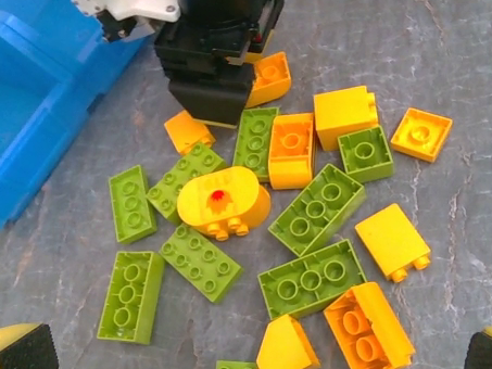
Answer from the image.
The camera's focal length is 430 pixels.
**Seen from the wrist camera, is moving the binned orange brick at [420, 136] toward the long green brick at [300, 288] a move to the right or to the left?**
left

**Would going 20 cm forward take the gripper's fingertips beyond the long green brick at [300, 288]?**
Yes

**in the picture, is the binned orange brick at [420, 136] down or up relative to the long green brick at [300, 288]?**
up

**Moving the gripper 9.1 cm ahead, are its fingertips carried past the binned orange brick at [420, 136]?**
No

